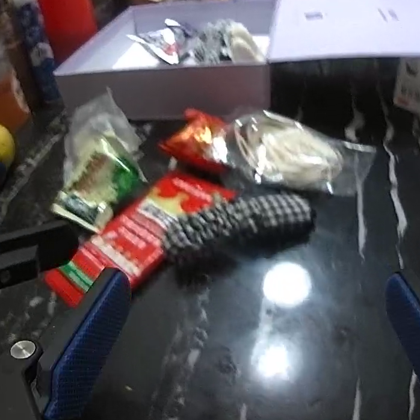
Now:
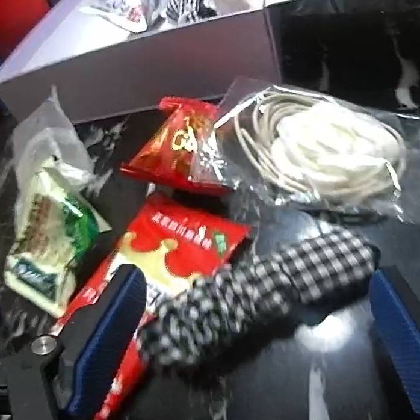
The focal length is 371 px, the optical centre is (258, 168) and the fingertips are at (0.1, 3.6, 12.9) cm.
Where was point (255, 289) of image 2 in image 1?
[239, 214]
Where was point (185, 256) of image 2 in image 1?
[194, 203]
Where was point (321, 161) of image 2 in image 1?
[286, 159]
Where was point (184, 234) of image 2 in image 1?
[194, 192]
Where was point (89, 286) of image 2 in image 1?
[124, 215]
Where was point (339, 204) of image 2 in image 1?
[294, 184]
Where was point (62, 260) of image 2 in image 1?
[104, 199]
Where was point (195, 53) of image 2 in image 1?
[212, 85]
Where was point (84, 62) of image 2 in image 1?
[127, 76]
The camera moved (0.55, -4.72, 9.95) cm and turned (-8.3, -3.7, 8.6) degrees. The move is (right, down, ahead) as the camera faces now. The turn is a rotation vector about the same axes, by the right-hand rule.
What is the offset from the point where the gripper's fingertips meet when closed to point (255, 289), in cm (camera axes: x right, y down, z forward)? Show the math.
Same point in image 1: (239, 214)
Lens distortion: small
Without the rotation = (239, 214) rotated by (8.3, 3.7, -8.6) degrees = (266, 161)
Disparity in y = 161 - 289 = -128 px
Pixels from centre = 161 - 168 = -7 px
Depth = (focal length * move down - pixels from centre * move ahead) / disparity = (371 * (-4.72) - (-7) * 9.95) / (-128) = (-1751.12 - (-69.65)) / (-128) = -1681.47 / (-128) = 13.1 cm
Right of the camera = (x - centre x) * depth / focal length = (255 - 258) * 13.1 / 371 = -0.1 cm
Down from the camera = (y - centre y) * depth / focal length = (289 - 168) * 13.1 / 371 = 4.3 cm
From the fingertips = (right, down, depth) - fingertips = (-0.1, 4.3, 13.1) - (0.1, 3.6, 12.9) = (-0.2, 0.7, 0.2) cm
Between the fingers? yes
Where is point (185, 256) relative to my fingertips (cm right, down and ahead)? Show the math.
Same point in image 1: (194, 203)
Lens distortion: small
Without the rotation = (194, 203) rotated by (8.3, 3.7, -8.6) degrees = (220, 157)
Disparity in y = 157 - 256 = -99 px
Pixels from centre = 157 - 168 = -11 px
Depth = (focal length * move down - pixels from centre * move ahead) / disparity = (371 * (-4.72) - (-11) * 9.95) / (-99) = (-1751.12 - (-109.45)) / (-99) = -1641.67 / (-99) = 16.6 cm
Right of the camera ~ -3.4 cm
Down from the camera ~ 4.1 cm
From the fingertips = (right, down, depth) - fingertips = (-3.4, 4.1, 16.6) - (0.1, 3.6, 12.9) = (-3.5, 0.5, 3.7) cm
Between the fingers? no
